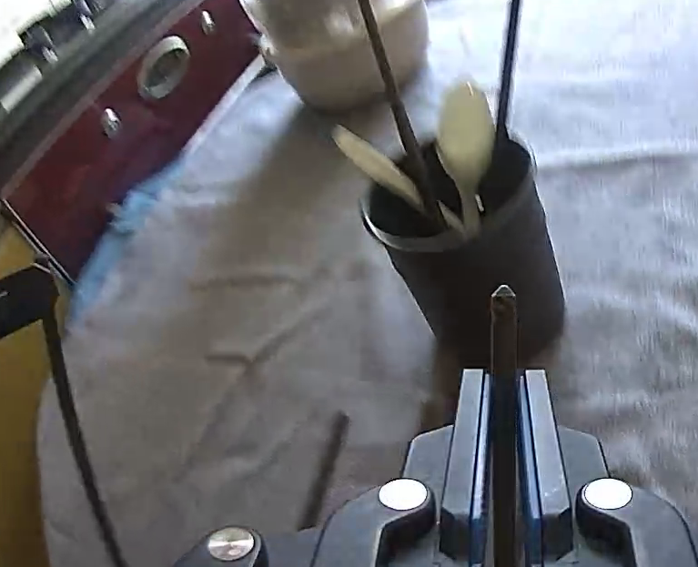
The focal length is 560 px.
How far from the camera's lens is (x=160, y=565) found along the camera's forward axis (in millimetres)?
304

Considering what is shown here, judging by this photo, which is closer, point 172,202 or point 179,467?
point 179,467

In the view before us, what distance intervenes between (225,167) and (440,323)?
1.270 ft

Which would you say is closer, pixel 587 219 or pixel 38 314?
pixel 38 314

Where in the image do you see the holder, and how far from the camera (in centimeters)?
[488,271], 23.5 centimeters

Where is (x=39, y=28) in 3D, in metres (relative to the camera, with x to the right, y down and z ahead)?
(-0.592, -0.424, 0.826)

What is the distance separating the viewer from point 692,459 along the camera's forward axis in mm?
208

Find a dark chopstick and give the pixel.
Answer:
(503,344)

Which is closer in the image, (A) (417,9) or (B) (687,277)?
(B) (687,277)

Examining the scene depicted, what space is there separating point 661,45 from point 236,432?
18.56 inches

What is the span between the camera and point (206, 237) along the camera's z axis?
50.7cm

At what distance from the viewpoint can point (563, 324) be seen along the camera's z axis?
0.29m

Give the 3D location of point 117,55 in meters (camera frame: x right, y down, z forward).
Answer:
(-0.309, -0.271, 0.627)

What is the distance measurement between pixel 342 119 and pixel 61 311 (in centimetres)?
36.8

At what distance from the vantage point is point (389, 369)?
32.2 centimetres

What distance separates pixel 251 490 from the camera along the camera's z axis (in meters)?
0.31

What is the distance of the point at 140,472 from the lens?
359 millimetres

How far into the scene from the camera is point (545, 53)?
477mm

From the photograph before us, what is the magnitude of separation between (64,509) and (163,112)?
1.675ft
